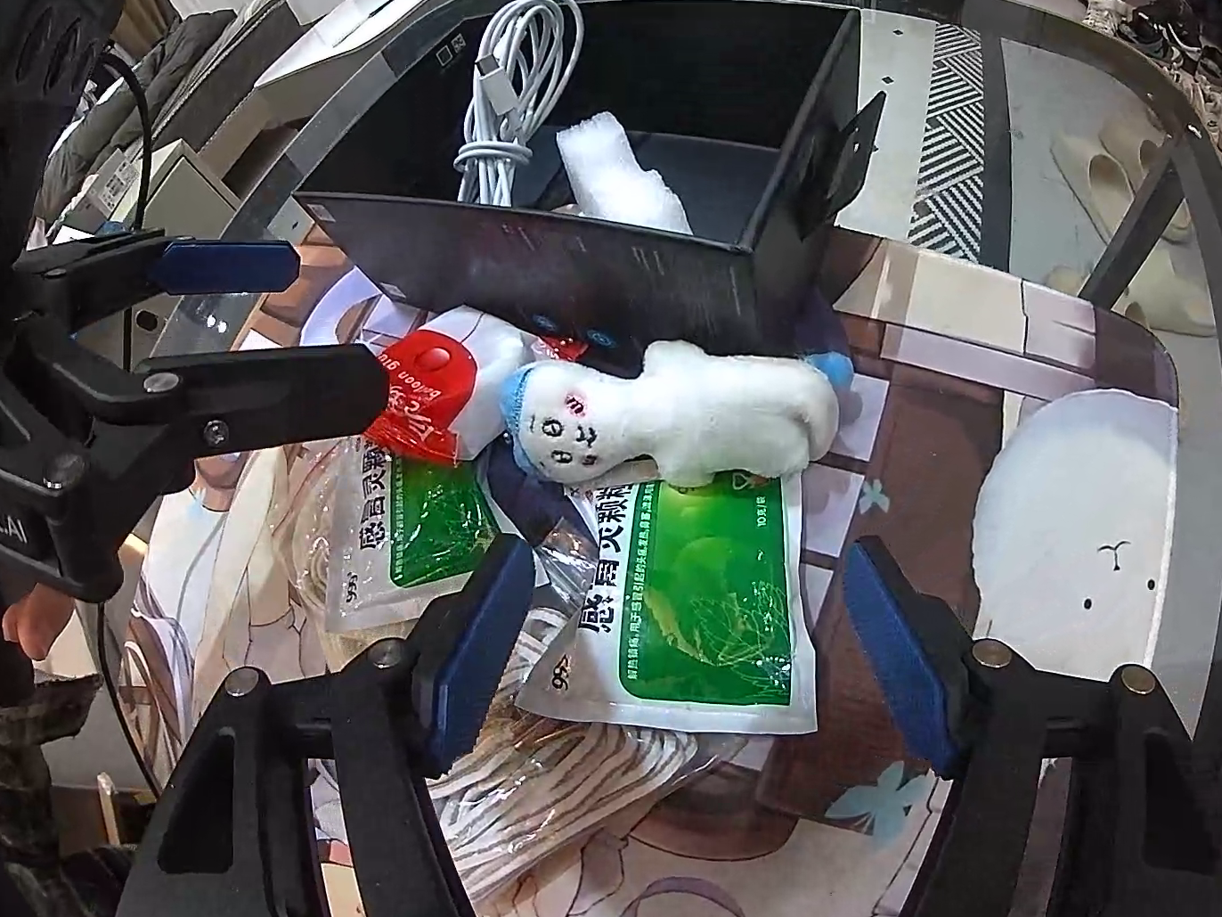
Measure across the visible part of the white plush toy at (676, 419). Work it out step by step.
Real span ≈ 3.6 cm
Edge pixels: (676, 485), (678, 341)
Span in the image = √((678 - 676)² + (485 - 341)²) = 144 px
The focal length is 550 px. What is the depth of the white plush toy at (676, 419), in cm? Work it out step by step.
Depth = focal length · real span / span in the image = 550 · 3.6 / 144 = 13.8 cm
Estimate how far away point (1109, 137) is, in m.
0.637
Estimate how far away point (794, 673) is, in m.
0.111
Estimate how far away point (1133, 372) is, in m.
0.143
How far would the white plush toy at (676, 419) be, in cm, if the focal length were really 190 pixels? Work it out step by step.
Depth = focal length · real span / span in the image = 190 · 3.6 / 144 = 4.8 cm
